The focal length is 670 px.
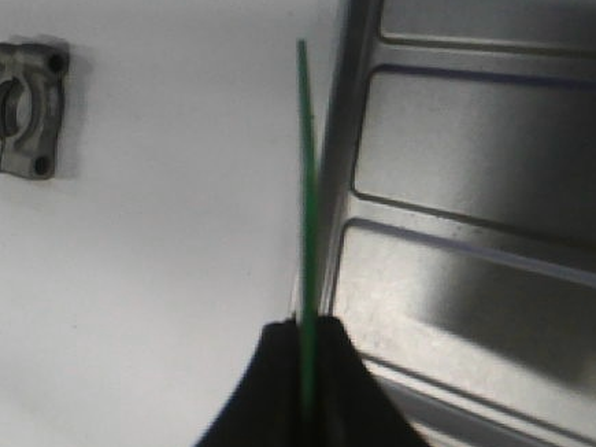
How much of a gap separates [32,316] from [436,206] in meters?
0.187

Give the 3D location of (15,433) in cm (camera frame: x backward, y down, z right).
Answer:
(-29.4, 8.9, -12.0)

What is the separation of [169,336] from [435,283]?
0.104m

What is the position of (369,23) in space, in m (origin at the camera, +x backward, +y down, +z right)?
(-0.186, -0.056, 0.020)

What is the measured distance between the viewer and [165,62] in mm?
236

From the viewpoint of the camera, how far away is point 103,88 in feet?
0.835

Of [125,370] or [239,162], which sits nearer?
[239,162]

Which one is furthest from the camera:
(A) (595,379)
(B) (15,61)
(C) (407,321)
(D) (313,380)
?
(B) (15,61)

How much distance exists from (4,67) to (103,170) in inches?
2.54

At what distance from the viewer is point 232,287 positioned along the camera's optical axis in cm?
22.2

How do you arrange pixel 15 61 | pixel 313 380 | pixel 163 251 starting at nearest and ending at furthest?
pixel 313 380, pixel 163 251, pixel 15 61

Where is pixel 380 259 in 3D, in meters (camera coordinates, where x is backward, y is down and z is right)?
(-0.187, 0.010, 0.023)

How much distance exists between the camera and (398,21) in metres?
0.182

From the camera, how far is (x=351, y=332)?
0.635ft

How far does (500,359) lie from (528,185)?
0.143 ft

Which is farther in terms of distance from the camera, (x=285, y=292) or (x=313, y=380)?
(x=285, y=292)

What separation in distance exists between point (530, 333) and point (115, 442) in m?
0.163

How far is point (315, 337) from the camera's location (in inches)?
4.14

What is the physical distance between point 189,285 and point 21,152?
0.094m

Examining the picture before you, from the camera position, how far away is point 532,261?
16.5 centimetres

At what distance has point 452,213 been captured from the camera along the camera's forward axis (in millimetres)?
175

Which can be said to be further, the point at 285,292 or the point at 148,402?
the point at 148,402

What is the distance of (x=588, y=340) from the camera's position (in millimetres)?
159
